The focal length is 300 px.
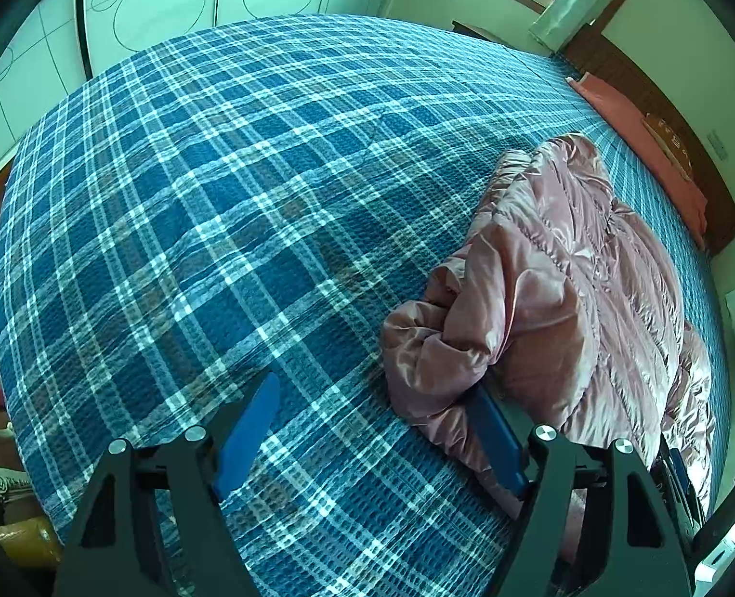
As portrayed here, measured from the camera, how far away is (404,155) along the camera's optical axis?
0.19 meters

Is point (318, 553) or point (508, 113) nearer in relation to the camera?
point (318, 553)

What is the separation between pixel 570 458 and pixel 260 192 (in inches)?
7.08

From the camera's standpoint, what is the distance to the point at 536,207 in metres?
0.13

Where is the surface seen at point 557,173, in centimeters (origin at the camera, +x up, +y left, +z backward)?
(8.5, -12.9, -15.9)

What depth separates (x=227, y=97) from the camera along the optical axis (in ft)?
0.58

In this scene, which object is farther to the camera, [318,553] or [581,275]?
[581,275]

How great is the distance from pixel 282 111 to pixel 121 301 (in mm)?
165

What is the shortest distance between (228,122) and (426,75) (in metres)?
0.23

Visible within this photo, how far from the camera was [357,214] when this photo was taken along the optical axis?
6.42 inches

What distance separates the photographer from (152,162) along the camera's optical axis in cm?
13.8

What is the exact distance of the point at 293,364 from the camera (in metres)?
0.12

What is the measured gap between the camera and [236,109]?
0.17 metres

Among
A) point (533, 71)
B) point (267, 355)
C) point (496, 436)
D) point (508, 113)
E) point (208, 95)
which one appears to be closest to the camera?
point (496, 436)

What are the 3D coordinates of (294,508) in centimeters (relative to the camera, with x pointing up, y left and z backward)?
(-8.6, 3.0, -9.7)

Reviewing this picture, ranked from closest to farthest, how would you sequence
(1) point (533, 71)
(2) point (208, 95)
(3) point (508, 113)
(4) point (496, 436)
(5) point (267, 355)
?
(4) point (496, 436), (5) point (267, 355), (2) point (208, 95), (3) point (508, 113), (1) point (533, 71)

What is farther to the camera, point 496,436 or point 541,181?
point 541,181

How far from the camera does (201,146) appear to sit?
0.497ft

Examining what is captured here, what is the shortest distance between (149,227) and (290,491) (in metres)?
0.15

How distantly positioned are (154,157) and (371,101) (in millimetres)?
173

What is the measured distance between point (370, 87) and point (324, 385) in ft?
0.81

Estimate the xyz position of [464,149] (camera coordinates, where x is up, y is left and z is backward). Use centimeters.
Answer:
(12.5, -8.0, -21.7)

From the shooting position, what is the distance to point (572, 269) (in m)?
0.13
